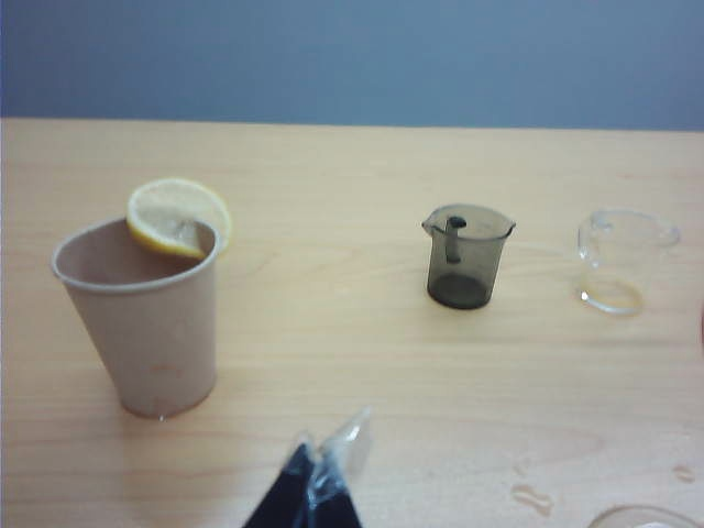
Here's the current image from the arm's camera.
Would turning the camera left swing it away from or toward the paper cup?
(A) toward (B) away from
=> (A)
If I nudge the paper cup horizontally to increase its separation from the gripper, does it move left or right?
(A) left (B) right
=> (A)
